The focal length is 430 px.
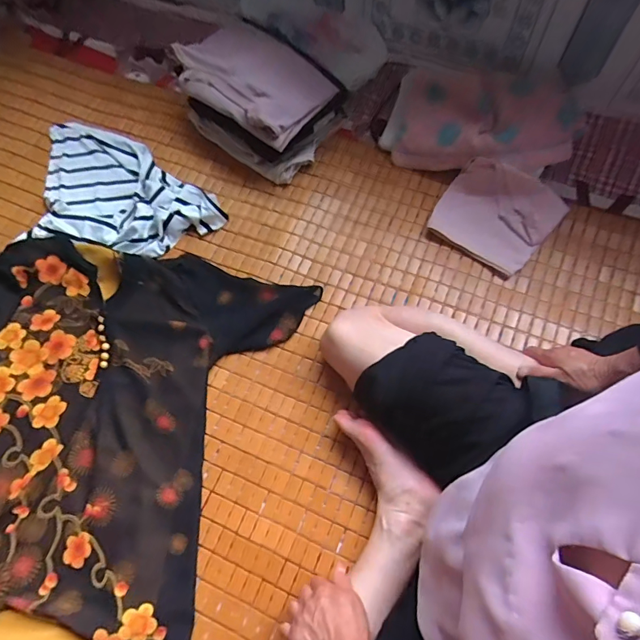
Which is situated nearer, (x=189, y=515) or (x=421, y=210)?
(x=189, y=515)

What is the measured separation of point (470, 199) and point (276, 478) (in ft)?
1.912

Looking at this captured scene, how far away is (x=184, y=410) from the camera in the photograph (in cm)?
67.7

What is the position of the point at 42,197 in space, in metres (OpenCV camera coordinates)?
(-0.582, -0.257, 0.901)

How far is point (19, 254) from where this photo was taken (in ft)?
2.572

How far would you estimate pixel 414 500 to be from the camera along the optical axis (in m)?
0.571

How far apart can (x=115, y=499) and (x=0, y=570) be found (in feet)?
0.610

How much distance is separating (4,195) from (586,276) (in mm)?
1146

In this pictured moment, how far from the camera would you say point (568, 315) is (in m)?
0.709

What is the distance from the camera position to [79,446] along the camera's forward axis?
0.676 meters

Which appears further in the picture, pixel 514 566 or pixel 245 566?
pixel 245 566

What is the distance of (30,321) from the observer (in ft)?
2.534

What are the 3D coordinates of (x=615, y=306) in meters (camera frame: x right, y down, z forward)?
(0.487, -0.023, 0.709)

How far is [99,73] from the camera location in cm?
102.4

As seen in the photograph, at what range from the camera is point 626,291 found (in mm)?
719

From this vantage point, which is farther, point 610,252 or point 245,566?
point 610,252

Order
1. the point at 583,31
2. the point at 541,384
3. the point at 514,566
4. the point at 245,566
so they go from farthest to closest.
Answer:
the point at 583,31, the point at 245,566, the point at 541,384, the point at 514,566

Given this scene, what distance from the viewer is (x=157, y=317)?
2.445 feet

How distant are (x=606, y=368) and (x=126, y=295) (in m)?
0.764

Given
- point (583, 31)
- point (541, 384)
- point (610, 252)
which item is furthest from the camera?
point (610, 252)

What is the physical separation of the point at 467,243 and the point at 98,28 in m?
1.183

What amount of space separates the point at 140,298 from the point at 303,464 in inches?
16.34

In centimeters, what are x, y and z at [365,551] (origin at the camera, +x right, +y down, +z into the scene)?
(6.2, 31.3, 58.0)
